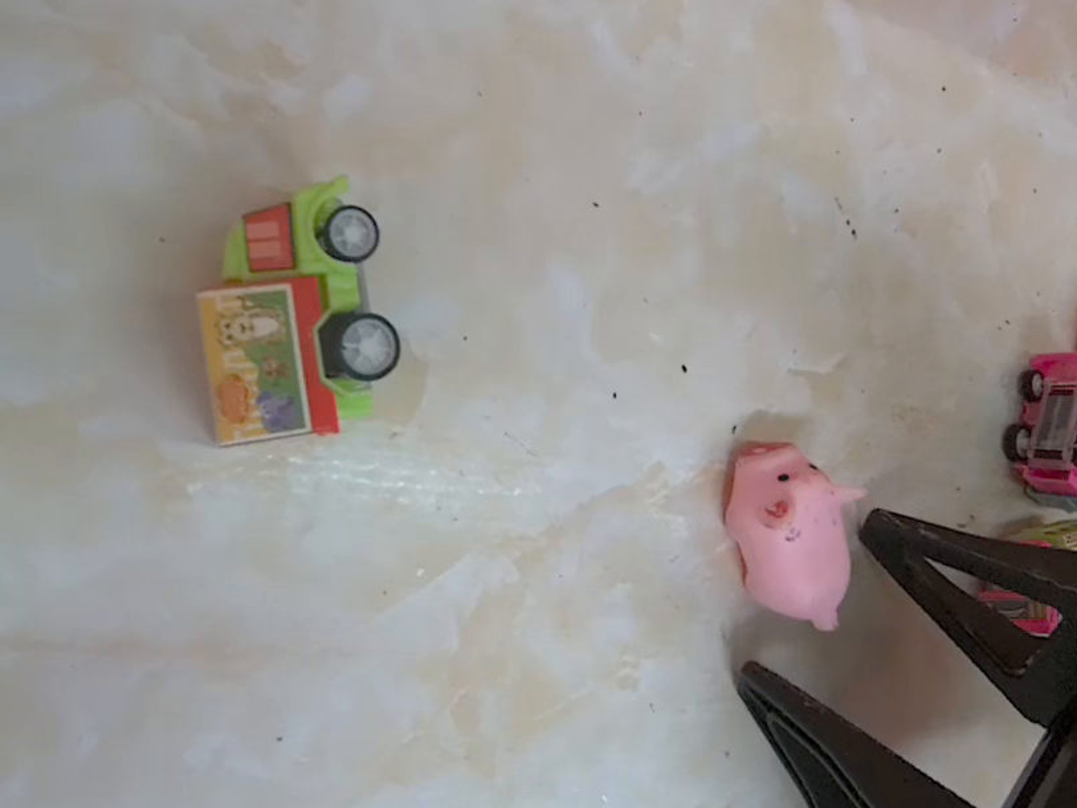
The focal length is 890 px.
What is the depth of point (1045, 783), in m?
0.198
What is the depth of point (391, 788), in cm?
21.0
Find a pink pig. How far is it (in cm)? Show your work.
Pixel: (782, 507)
Edge pixels: (725, 523), (847, 544)
Size in the image = sqrt((847 - 725)^2 + (544 - 523)^2) = 124 px
Physical size ≈ 3.5 cm
Depth = focal length * physical size / size in the image = 890 * 3.5 / 124 = 25.1 cm
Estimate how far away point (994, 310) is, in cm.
32.9
